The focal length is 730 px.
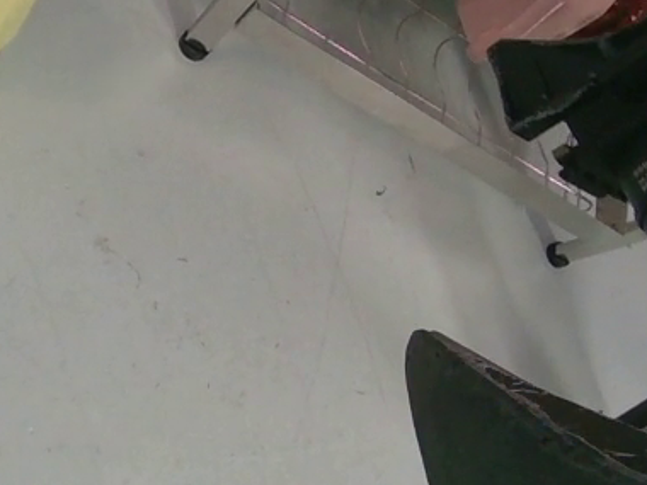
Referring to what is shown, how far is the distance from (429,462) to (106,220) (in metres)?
0.36

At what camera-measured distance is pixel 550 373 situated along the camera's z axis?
0.66 m

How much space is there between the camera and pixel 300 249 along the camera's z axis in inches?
21.26

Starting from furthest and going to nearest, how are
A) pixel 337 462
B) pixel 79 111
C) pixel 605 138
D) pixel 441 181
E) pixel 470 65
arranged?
pixel 470 65 → pixel 441 181 → pixel 337 462 → pixel 79 111 → pixel 605 138

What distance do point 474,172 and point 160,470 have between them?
336 mm

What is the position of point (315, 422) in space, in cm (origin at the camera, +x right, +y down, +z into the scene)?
(-0.7, 12.5, 51.2)

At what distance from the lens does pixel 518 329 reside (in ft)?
2.14

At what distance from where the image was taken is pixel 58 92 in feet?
1.50

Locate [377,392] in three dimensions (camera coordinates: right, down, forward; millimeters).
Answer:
(37, 110, 550)

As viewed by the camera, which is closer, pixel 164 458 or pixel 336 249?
pixel 164 458

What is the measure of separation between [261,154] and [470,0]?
218 mm

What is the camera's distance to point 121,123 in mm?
480

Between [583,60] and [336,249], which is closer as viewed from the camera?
[583,60]

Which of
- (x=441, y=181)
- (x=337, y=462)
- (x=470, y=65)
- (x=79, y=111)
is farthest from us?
(x=470, y=65)

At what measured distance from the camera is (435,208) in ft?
2.07

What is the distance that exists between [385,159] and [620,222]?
0.666 ft

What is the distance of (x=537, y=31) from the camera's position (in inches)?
23.06

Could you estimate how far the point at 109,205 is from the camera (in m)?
0.46

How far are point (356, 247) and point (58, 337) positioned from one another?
0.24 meters

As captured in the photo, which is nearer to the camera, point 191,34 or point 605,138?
point 605,138

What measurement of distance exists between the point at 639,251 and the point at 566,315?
5.48 inches

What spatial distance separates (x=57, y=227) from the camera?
0.43 metres

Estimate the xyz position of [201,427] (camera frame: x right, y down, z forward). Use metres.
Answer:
(-0.079, 0.119, 0.460)
